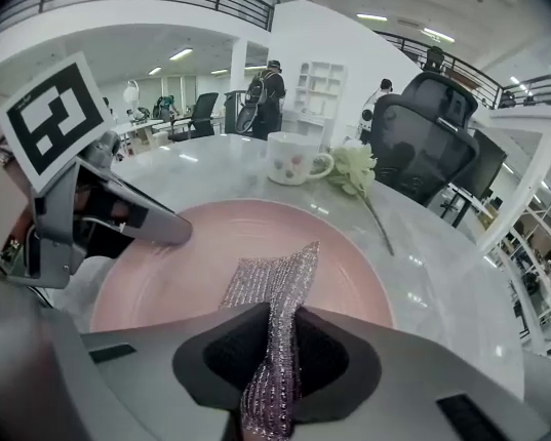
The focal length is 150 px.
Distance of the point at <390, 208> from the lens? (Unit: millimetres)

about 302 mm

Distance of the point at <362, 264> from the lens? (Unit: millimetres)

about 144 mm

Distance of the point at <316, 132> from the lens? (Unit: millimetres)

about 3157 mm

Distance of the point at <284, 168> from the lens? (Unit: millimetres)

about 287 mm

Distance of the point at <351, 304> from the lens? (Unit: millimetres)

about 130 mm

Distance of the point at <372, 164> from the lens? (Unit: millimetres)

about 320 mm

